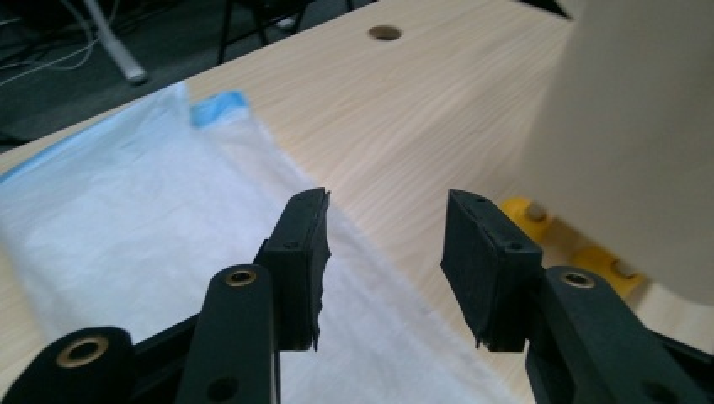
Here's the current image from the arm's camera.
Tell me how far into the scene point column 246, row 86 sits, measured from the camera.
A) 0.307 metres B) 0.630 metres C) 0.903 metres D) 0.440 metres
D)
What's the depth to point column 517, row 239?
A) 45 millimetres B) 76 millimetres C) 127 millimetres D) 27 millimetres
B)
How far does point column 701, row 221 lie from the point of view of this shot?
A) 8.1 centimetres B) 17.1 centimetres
B)
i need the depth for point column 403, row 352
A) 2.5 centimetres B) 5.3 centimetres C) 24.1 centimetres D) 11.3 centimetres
C)
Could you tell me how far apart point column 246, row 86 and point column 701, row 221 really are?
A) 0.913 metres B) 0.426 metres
B)
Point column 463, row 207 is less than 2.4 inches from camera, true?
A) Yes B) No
B)
